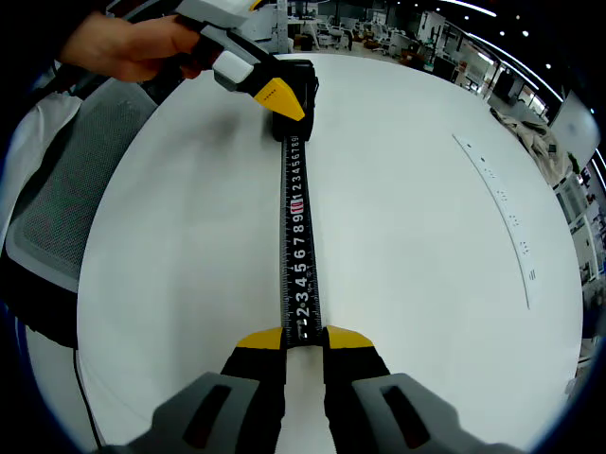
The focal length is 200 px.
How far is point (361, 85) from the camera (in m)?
0.302
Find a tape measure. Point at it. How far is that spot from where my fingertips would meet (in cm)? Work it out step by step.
Where the fingertips would meet: pixel (312, 325), depth: about 12.5 cm
Tape measure: pixel (301, 319), depth: about 11.2 cm
Ahead = object depth - fingertip depth = 11.2 - 12.5 = -1.3 cm
Right of the fingertips: about -0.7 cm
Down from the fingertips: about -1.1 cm
Distance = sqrt(ahead^2 + right^2 + down^2) = sqrt((-1.3)^2 + (-0.7)^2 + (-1.1)^2) = 1.8 cm
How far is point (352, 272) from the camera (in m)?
0.145
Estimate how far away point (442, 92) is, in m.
0.363
